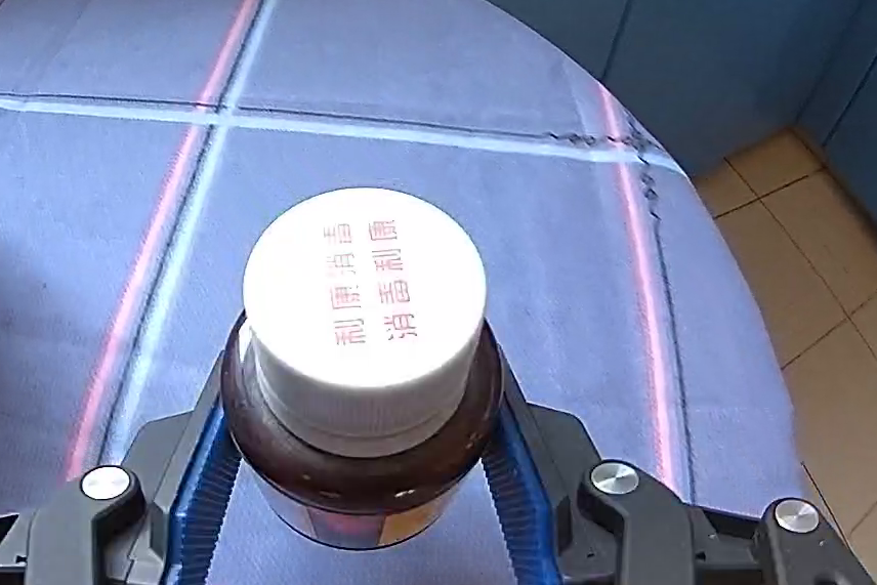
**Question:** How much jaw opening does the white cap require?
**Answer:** Best guess: 27 mm.

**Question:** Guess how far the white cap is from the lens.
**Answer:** Its depth is about 74 mm.

